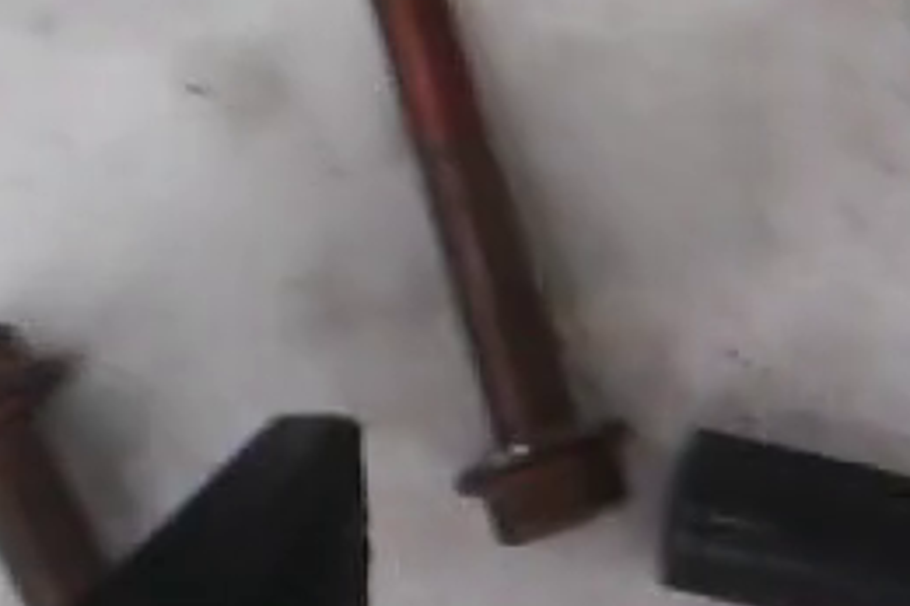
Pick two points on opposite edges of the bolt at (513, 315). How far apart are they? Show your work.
True span ≈ 6.1 cm
Edge pixels: (464, 40), (552, 533)
Span in the image = √((552 − 464)² + (533 − 40)²) = 501 px
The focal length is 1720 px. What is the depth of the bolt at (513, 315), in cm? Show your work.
Depth = focal length × true span / span in the image = 1720 × 6.1 / 501 = 20.9 cm
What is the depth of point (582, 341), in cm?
20.8
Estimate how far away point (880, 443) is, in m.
0.206
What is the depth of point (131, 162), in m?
0.212
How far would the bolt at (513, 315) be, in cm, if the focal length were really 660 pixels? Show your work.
Depth = focal length × true span / span in the image = 660 × 6.1 / 501 = 8.0 cm
